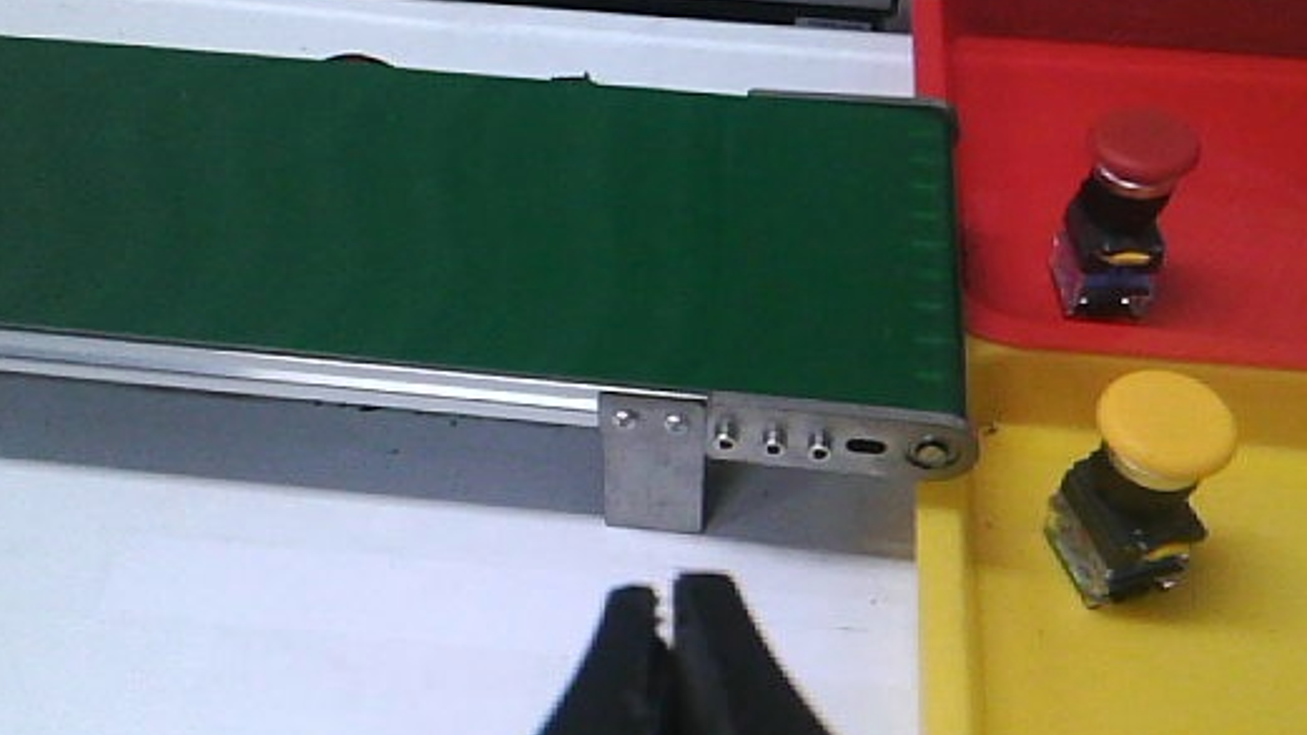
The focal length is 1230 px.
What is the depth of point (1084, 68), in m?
0.591
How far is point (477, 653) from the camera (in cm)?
38.8
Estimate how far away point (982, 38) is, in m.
0.607
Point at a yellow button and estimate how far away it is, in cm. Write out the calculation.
Pixel: (1165, 425)
Edges: (1139, 371), (1195, 483)
Span in the image = √((1195 − 1139)² + (483 − 371)²) = 125 px
True span ≈ 3.7 cm
Depth = focal length × true span ÷ span in the image = 1230 × 3.7 ÷ 125 = 36.4 cm
